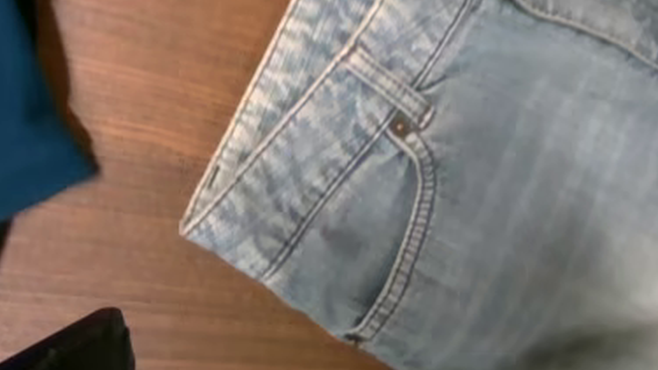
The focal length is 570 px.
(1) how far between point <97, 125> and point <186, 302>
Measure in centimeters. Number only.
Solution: 9
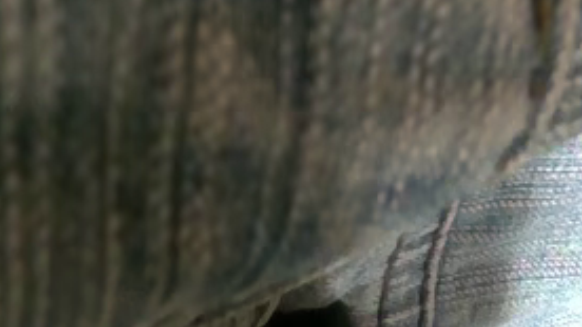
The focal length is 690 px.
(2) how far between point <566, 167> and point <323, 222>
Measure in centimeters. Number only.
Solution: 5
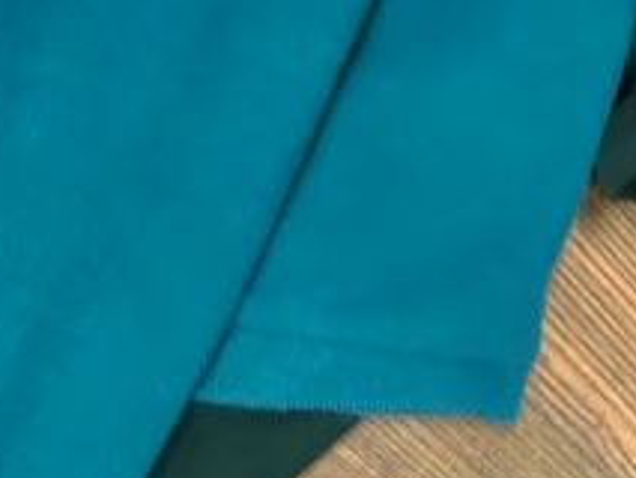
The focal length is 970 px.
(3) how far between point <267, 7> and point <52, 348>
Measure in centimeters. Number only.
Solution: 8
